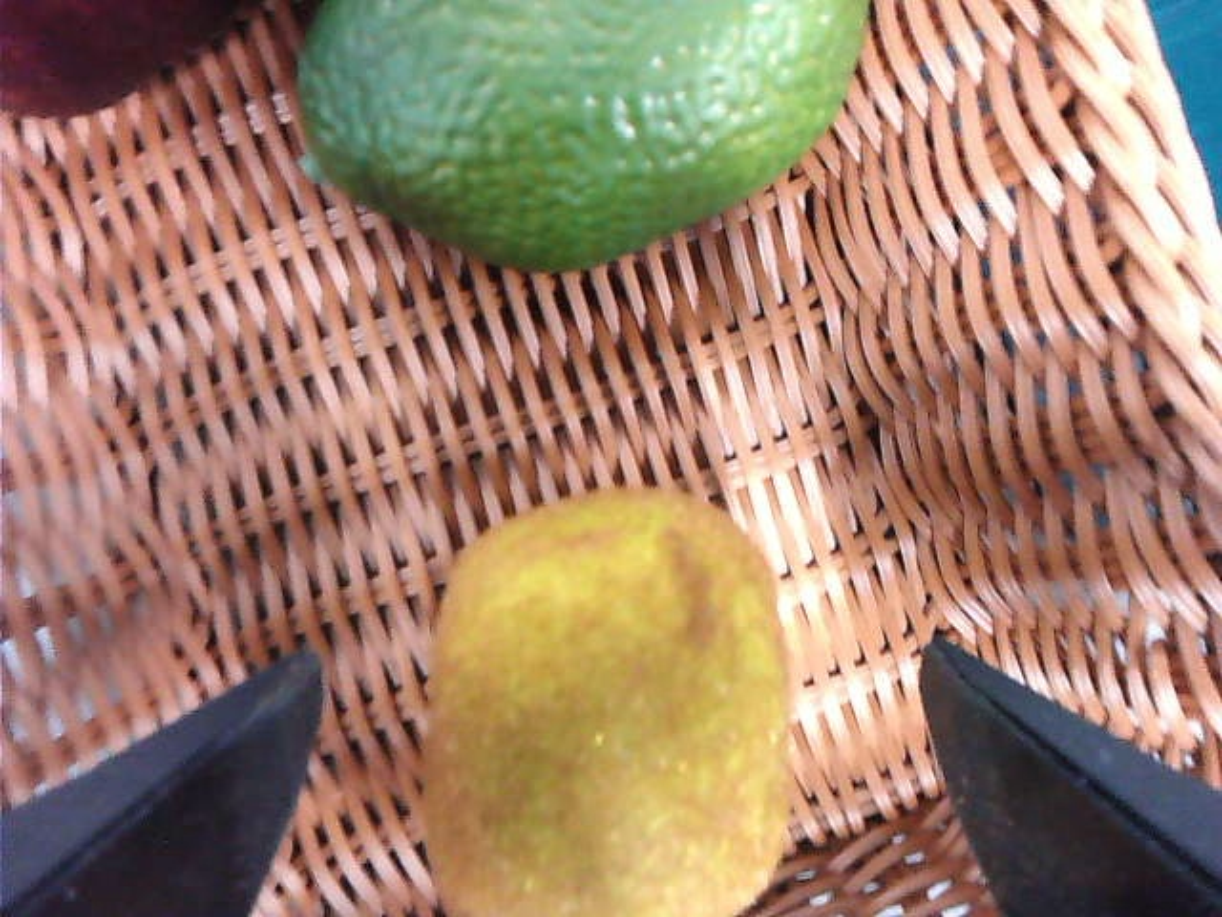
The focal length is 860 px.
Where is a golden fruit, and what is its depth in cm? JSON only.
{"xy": [606, 705], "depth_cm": 11.1}
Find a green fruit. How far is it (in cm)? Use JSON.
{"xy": [571, 115], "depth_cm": 11.2}
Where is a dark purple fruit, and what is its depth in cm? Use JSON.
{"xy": [98, 39], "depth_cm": 12.4}
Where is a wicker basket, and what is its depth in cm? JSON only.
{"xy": [1070, 381], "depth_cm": 12.4}
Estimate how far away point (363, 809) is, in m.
0.162
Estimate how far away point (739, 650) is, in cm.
11.6
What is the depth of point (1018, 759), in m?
0.096
